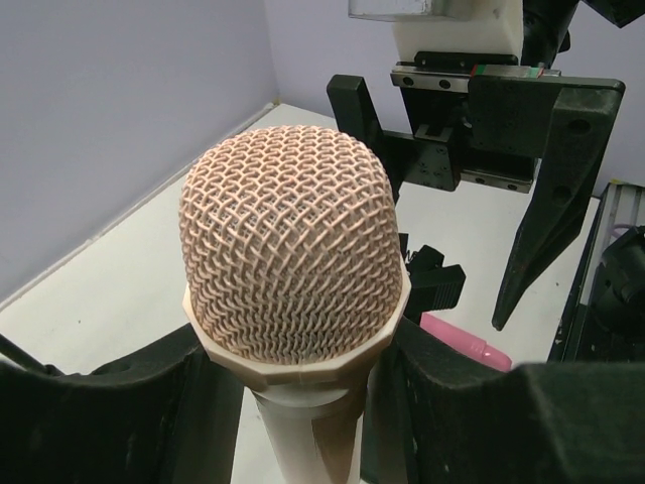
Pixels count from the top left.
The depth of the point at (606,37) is 57.1 cm.
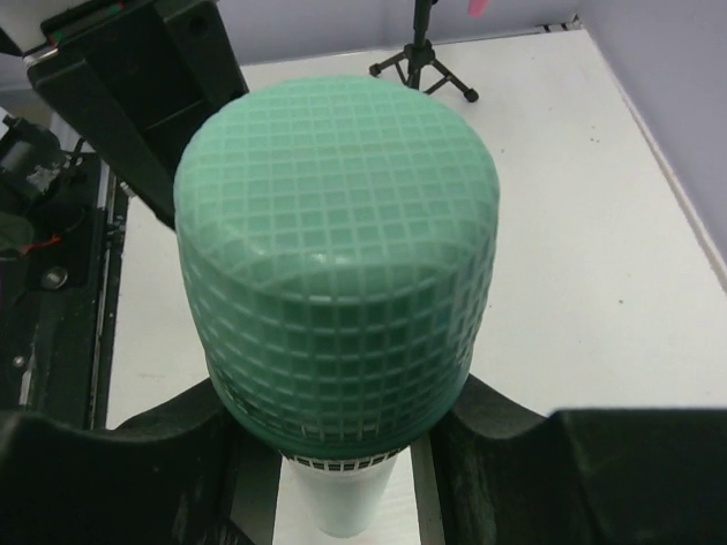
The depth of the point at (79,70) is 16.5 cm.
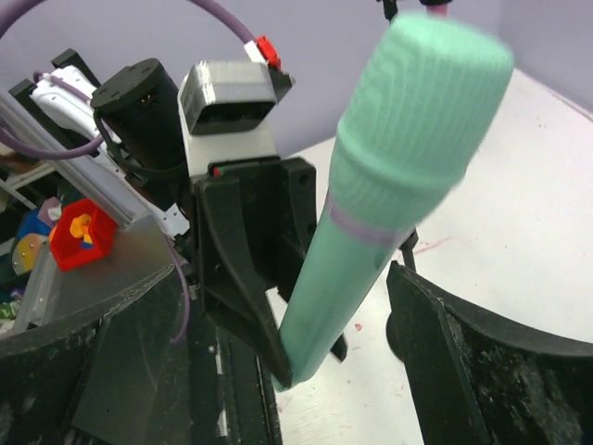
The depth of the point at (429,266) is 61.0 cm.
